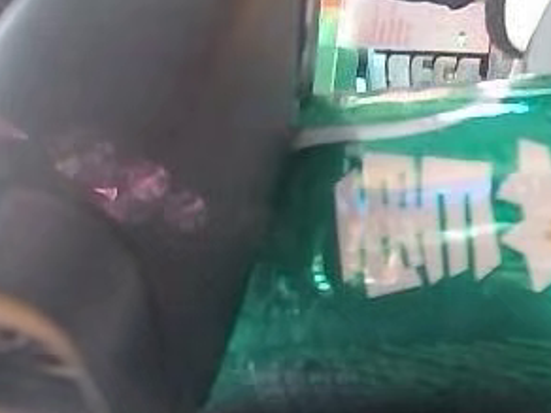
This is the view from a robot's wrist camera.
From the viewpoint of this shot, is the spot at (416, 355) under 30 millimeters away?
nope
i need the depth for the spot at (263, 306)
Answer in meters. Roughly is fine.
0.07 meters
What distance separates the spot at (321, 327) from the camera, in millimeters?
74 millimeters
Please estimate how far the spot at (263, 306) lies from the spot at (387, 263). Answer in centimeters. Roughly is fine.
2 centimeters
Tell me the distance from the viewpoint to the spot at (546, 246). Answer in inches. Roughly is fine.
3 inches
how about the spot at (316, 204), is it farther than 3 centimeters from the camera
yep
